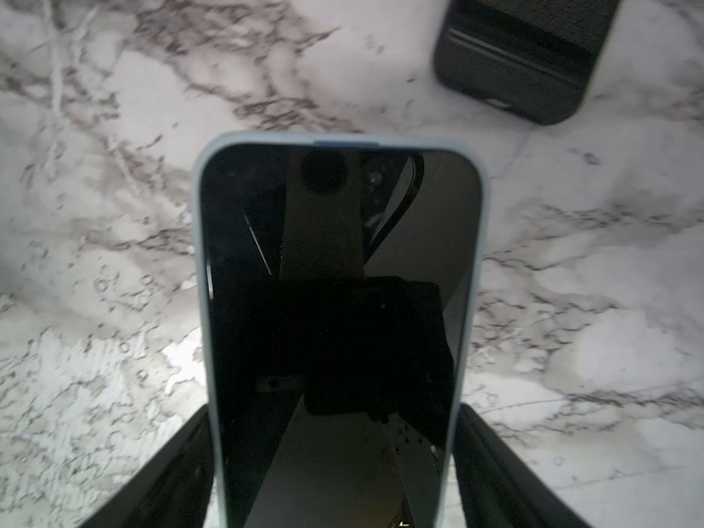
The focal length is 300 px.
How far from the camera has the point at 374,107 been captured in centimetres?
14.1

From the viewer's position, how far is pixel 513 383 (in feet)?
0.55

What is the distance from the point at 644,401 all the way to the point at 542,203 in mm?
122

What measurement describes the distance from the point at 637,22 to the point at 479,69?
0.284 ft

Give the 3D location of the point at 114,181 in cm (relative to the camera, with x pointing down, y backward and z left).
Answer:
(-3.7, -13.4, 11.4)

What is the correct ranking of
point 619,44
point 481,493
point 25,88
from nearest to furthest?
1. point 481,493
2. point 25,88
3. point 619,44

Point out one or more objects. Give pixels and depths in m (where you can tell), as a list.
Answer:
- case [521, 60]: 0.135 m
- phone [339, 274]

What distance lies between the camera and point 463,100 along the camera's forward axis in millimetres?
145

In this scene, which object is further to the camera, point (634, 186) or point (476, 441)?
point (634, 186)

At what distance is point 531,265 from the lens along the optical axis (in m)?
0.16

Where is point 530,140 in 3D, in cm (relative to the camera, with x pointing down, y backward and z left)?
(-5.8, -15.0, -8.9)

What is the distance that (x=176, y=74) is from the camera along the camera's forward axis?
5.15 inches

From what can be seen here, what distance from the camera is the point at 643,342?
0.17 metres

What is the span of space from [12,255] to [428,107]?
212mm

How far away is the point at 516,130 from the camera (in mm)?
149

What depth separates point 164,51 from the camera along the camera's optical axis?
12.9cm

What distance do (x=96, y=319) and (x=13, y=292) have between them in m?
0.04
